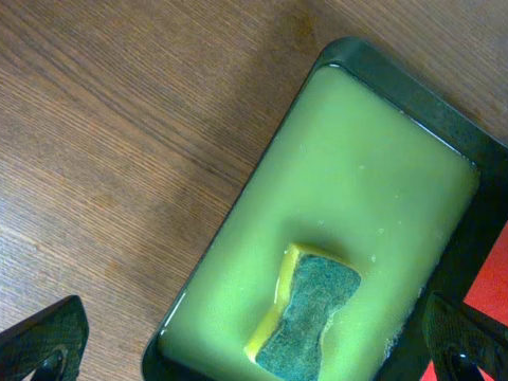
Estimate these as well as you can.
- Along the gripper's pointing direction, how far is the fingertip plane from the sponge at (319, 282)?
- 122 millimetres
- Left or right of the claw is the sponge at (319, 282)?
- right
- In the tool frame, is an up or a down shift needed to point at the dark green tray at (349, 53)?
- up
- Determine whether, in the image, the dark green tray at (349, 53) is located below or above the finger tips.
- above
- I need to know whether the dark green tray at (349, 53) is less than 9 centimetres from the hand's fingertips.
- no
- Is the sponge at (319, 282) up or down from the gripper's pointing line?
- down
